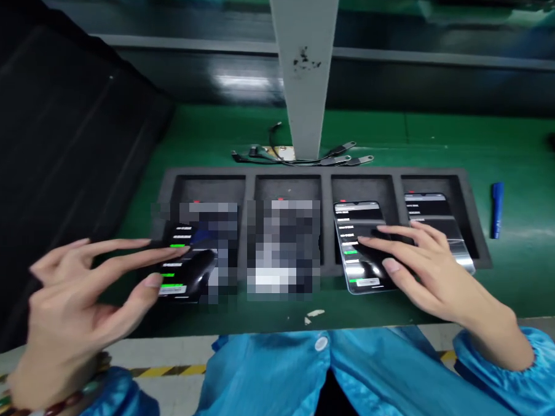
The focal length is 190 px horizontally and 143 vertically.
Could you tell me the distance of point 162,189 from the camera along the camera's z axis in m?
0.33

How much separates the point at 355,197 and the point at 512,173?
322 mm

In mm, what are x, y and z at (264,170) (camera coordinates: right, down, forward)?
(-18, -79, 314)

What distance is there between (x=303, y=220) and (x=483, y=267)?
11.42 inches

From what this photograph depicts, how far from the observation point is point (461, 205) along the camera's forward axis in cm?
26.3

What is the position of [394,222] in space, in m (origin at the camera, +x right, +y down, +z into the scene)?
(0.186, 0.031, 0.274)

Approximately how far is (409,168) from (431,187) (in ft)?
0.20

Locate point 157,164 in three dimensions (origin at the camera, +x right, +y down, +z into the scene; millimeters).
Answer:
(-187, -93, 362)

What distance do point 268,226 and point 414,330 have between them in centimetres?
40.0

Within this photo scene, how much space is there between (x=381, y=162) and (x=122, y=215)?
0.44 metres

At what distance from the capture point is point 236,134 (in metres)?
0.41

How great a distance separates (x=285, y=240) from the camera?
0.29 m

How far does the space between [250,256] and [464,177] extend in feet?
1.26

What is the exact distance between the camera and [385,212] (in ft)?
0.93

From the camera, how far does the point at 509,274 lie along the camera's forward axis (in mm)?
242

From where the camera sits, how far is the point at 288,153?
34.9 centimetres

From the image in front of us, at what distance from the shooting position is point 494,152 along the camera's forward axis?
11.51 inches

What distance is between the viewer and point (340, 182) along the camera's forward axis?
31.3cm
